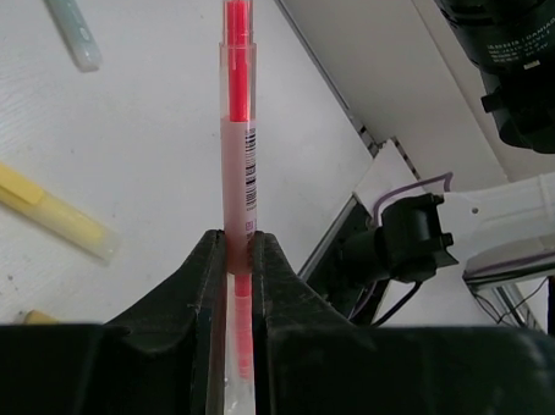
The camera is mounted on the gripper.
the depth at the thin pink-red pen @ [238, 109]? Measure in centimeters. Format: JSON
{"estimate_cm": 12.6}
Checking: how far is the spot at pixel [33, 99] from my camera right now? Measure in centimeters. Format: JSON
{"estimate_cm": 38.2}
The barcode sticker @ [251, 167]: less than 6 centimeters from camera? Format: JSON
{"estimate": false}
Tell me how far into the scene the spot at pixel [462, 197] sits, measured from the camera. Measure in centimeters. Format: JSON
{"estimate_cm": 50.6}
